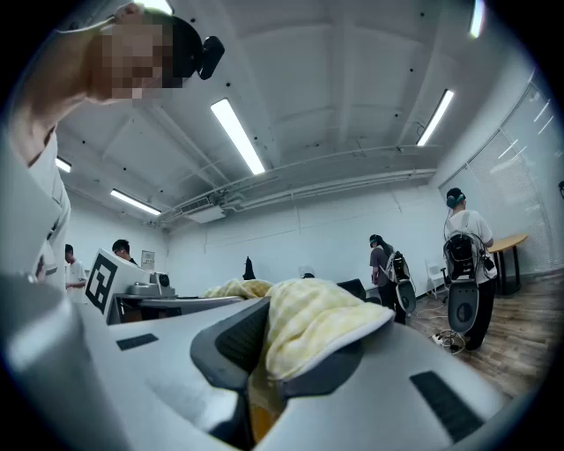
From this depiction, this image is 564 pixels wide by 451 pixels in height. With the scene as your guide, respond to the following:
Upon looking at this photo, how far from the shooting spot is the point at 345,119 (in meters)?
1.85

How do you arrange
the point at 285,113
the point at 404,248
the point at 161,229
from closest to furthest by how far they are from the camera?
the point at 285,113
the point at 404,248
the point at 161,229

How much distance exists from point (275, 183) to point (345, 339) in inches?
124.36

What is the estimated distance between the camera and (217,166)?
237.4 centimetres

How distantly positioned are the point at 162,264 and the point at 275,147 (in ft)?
14.67

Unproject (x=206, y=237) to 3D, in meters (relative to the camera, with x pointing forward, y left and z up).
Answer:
(3.224, 2.007, -0.212)

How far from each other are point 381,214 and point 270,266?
8.563 feet

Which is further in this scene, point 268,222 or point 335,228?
point 268,222

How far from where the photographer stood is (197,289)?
2.84 meters

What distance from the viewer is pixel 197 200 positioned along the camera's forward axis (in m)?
2.47

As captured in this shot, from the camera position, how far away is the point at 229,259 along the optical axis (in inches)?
114.21

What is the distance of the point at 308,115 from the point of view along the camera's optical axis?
1.88 m

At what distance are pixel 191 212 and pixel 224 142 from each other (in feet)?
5.76

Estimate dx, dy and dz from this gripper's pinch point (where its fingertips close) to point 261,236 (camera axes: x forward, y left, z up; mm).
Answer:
(2799, 466, -106)

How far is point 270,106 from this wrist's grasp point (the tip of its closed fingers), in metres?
2.54

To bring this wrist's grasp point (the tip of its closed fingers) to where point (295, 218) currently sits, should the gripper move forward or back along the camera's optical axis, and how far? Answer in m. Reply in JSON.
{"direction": "forward", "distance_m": 2.750}

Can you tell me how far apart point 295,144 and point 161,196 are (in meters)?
3.38

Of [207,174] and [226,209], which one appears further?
[226,209]

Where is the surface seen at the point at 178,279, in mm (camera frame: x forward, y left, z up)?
(3040, 2930, -1416)

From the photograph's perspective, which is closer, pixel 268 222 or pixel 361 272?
pixel 361 272

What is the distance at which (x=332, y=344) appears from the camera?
0.251ft

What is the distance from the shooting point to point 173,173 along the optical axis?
2.12m

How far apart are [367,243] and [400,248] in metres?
0.77

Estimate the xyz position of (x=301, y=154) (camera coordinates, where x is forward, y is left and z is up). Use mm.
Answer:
(2717, -427, 1672)

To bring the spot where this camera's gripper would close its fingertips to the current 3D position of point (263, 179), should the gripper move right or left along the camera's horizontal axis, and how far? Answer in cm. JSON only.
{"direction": "left", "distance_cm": 40.3}

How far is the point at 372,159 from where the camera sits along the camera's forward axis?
8.805ft

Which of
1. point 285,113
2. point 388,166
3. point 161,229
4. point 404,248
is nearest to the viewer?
point 285,113
